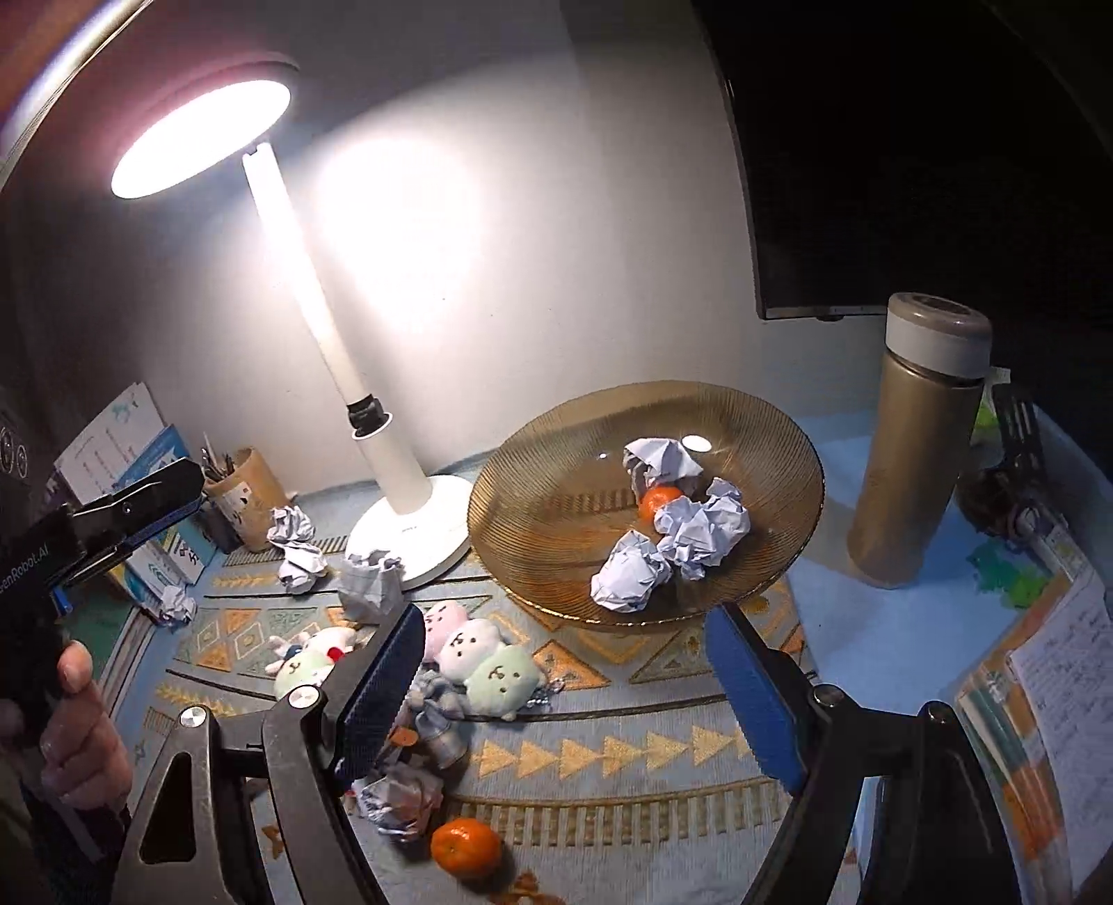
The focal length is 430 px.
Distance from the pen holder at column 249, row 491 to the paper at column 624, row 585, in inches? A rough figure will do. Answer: Just about 19 inches.
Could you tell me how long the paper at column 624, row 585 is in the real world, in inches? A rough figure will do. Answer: It comes to about 2 inches.
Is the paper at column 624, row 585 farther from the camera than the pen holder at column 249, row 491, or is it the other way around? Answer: The pen holder sits farther back.
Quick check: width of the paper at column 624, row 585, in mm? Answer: It's about 37 millimeters across.
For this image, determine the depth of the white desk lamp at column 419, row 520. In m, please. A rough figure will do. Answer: The white desk lamp at column 419, row 520 sits about 0.42 meters away.
